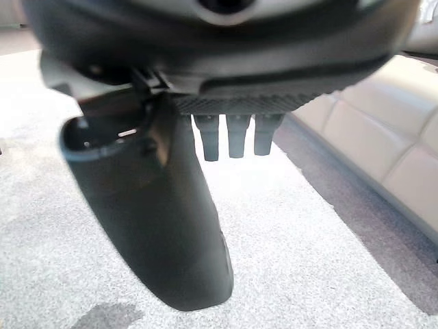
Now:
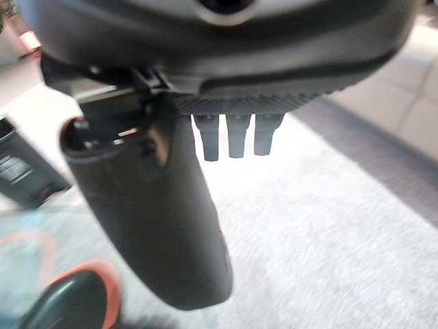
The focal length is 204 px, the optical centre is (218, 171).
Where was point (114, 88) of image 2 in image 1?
on the gripper
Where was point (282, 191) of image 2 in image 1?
[241, 218]
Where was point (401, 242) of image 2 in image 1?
[370, 314]
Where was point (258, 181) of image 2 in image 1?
[217, 200]
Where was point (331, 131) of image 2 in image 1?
[311, 166]
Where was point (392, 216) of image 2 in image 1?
[364, 276]
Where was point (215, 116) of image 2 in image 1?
on the gripper
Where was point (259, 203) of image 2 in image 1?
hidden
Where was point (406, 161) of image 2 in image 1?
[387, 215]
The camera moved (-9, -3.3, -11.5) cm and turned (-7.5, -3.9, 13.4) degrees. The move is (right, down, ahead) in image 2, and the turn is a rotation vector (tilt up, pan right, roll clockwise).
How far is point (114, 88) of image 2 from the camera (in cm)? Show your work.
Same point in image 1: it moves with the camera, so can't triangulate
Depth by eye ≈ 5.2 cm
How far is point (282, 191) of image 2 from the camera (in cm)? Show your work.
Same point in image 1: (241, 218)
Lens distortion: small
Corrected for the turn = (241, 218) rotated by (7.5, 3.9, -13.4) degrees = (262, 183)
Shift in x = 262 − 282 = -20 px
Pixels from centre = 262 − 218 = 44 px
Depth = (focal length × move right − pixels from centre × move ahead) ÷ shift = (204 × (-9) − 44 × (-11.5)) ÷ (-20) = (-1836 − (-506)) ÷ (-20) = -1330 ÷ (-20) = 66.5 cm
